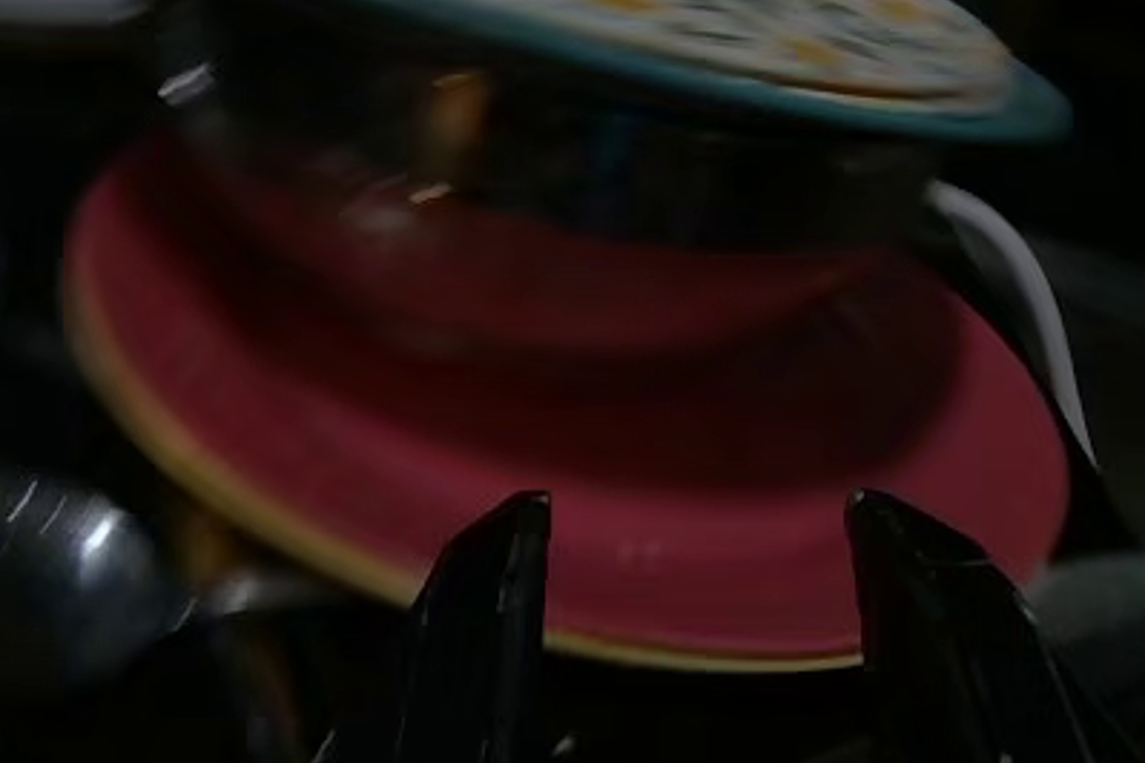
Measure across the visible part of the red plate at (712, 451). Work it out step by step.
Real span ≈ 18.2 cm
Opposite edges: (81, 352), (1062, 507)
Apparent span = √((1062 − 81)² + (507 − 352)²) = 993 px
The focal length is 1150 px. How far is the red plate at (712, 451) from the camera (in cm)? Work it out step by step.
Distance from the camera = focal length × real span ÷ apparent span = 1150 × 18.2 ÷ 993 = 21.1 cm
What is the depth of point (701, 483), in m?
0.219
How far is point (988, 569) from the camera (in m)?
0.092
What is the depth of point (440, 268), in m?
0.195
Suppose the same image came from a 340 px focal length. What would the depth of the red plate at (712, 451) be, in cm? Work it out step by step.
Distance from the camera = focal length × real span ÷ apparent span = 340 × 18.2 ÷ 993 = 6.2 cm
